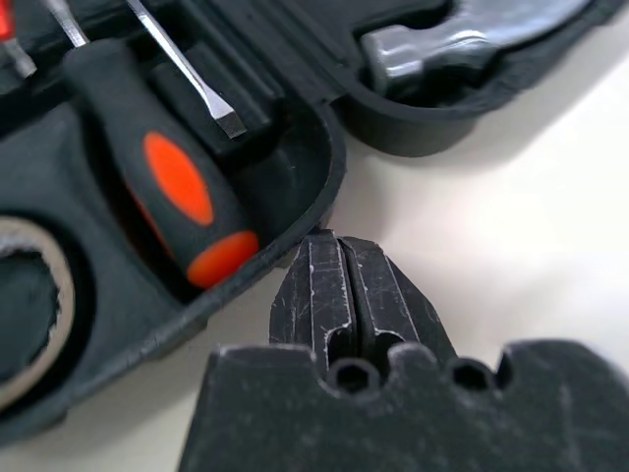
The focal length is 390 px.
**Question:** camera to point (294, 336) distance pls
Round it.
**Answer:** 6 cm.

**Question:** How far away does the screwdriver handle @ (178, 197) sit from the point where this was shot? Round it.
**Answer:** 11 cm.

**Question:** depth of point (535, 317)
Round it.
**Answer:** 12 cm.

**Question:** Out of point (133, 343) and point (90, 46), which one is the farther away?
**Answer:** Point (90, 46).

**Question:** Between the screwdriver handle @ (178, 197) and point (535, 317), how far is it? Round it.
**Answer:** 11 cm.

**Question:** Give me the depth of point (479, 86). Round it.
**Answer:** 13 cm.

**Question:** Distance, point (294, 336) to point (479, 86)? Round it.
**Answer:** 11 cm.

